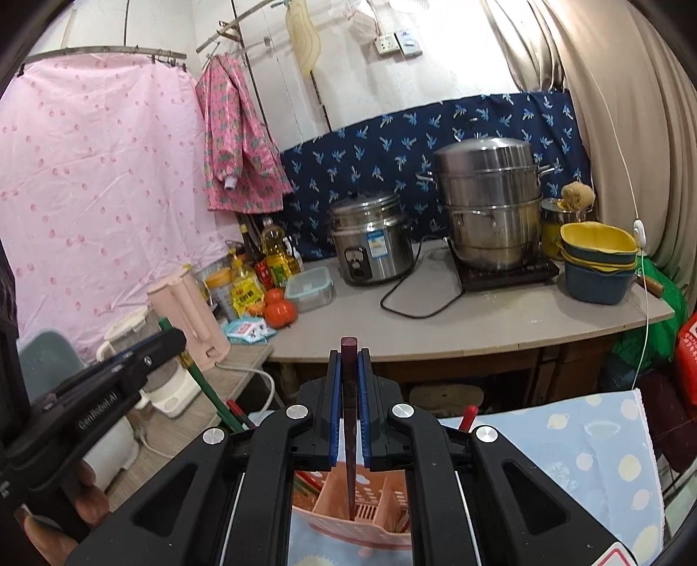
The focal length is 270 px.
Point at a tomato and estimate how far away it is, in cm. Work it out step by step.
Location: (282, 313)
Edge pixels: (275, 301), (285, 325)
Apparent size = √((285 - 275)² + (325 - 301)²) = 26 px
True size ≈ 7.5 cm
Depth = focal length × true size / apparent size = 270 × 7.5 / 26 = 77.9 cm
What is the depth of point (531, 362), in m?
0.591
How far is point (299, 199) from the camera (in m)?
1.072
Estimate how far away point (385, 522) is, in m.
0.201
